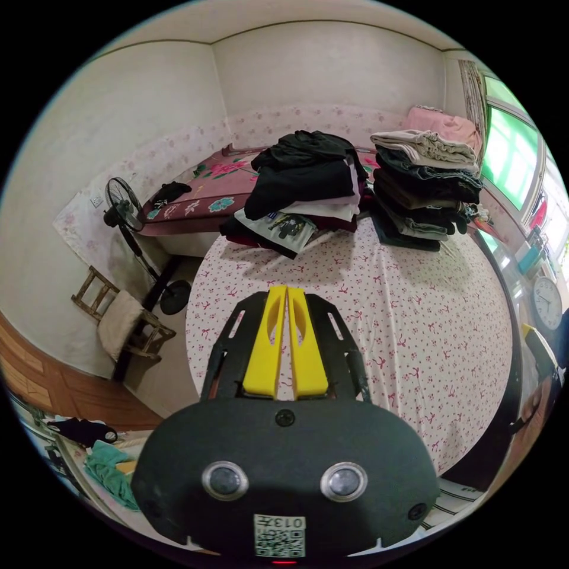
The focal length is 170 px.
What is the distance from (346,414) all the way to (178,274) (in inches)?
75.03

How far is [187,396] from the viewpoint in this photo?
92.7 centimetres

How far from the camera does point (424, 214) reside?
37.2 centimetres

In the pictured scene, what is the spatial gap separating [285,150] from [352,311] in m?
0.469

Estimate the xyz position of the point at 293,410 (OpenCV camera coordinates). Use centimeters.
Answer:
(0.2, 4.3, 4.9)

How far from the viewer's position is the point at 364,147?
63.19 inches

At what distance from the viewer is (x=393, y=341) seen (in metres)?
0.339

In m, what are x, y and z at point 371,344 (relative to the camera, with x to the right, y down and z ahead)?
(0.197, 0.132, 0.345)

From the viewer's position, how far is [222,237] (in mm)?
616

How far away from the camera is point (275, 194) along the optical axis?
0.359m

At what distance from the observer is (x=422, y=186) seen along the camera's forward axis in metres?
0.312

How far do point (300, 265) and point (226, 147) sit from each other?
251.1 cm

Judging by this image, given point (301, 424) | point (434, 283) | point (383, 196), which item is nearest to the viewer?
point (301, 424)

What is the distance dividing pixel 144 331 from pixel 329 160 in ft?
6.357

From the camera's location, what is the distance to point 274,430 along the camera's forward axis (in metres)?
0.043

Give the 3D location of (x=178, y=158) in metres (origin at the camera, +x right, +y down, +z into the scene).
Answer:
(-1.162, -1.370, 1.221)

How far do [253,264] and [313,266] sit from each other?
18.6 cm

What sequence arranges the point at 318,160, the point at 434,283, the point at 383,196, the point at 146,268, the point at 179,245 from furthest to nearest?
the point at 179,245, the point at 146,268, the point at 383,196, the point at 434,283, the point at 318,160

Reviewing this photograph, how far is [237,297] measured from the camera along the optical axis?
45.5 centimetres

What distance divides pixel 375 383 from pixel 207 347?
407 millimetres

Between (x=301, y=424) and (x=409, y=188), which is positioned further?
(x=409, y=188)

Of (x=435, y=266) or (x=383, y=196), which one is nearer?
(x=435, y=266)
